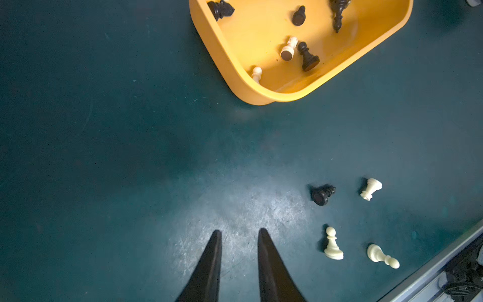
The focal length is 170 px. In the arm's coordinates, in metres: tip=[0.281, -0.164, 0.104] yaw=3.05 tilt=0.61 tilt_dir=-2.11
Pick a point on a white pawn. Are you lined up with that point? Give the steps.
White pawn: at (376, 255)
Spot straight below the gripper: (215, 202)
Offset right in the image: about 0.221 m
Offset up in the image: about -0.079 m
Image right, in the arm's axes = (cos(yaw), sin(yaw)) = (cos(3.05), sin(3.05)) = (-0.996, 0.091)
Image up, in the arm's axes = (-sin(yaw), cos(yaw)) = (-0.091, -0.996)
Move = offset right * image right + offset up * image up = 0.221 * (-0.996, 0.091) + (-0.079) * (-0.091, -0.996) = (-0.213, 0.099) m
Goal = tip + move = (0.281, -0.164) + (-0.213, 0.099) = (0.068, -0.065) m
Distance to move = sqrt((-0.213)^2 + 0.099^2) = 0.235 m
Lined up (within 0.02 m)? 0.235 >= 0.02, so no
